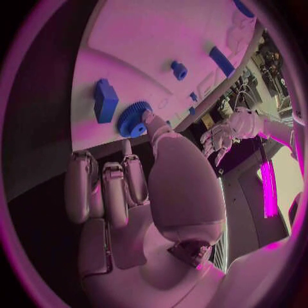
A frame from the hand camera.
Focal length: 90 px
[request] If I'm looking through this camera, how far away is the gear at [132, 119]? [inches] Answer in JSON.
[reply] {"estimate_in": 4.6}
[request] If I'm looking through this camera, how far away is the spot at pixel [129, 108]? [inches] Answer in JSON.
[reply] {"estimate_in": 4.3}
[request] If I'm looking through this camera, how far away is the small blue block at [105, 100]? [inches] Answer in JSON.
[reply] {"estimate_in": 2.1}
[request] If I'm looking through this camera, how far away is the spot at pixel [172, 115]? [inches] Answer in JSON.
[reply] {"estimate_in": 9.6}
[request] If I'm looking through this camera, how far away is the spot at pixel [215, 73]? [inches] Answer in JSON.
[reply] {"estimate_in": 5.8}
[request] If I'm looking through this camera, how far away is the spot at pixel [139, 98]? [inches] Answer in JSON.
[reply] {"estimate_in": 4.3}
